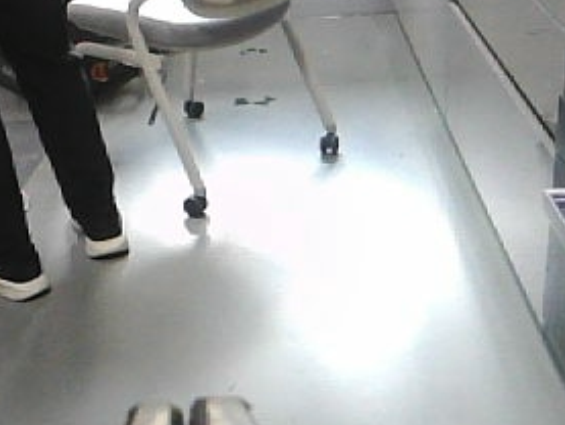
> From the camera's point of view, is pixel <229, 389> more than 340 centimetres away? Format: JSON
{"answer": false}
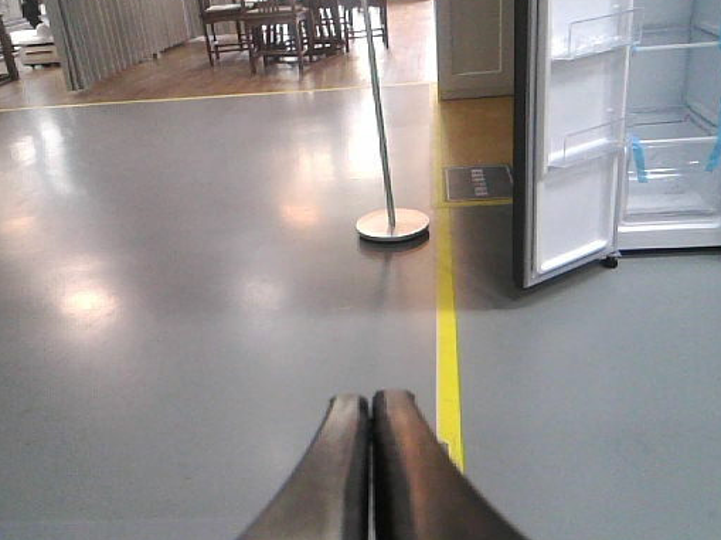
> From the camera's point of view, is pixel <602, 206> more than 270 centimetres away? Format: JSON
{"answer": false}
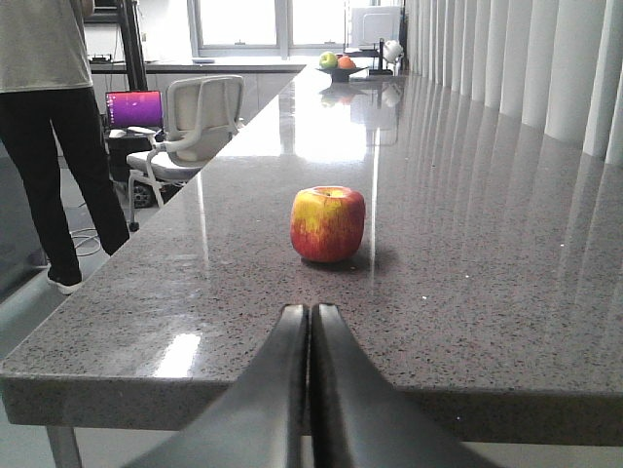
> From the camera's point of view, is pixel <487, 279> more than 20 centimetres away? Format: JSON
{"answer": true}
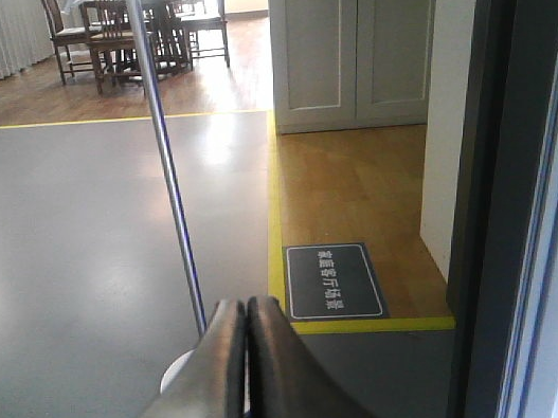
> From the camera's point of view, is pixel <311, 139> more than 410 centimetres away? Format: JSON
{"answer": false}
